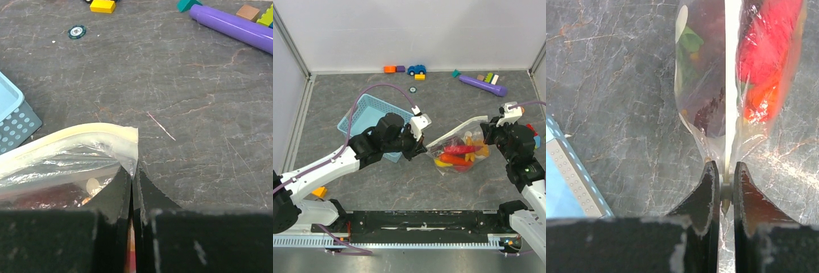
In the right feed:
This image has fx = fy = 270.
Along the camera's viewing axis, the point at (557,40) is 14.1 inches out.
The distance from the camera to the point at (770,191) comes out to 12.6 inches.
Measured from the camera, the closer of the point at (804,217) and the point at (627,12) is the point at (804,217).
